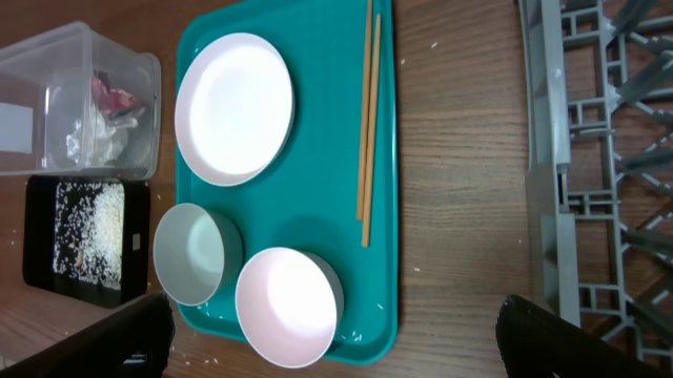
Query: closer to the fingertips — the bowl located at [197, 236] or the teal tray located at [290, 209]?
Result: teal tray
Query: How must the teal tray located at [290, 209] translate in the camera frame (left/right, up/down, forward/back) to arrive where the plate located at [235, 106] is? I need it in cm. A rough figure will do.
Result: 8 left, 13 up, 4 forward
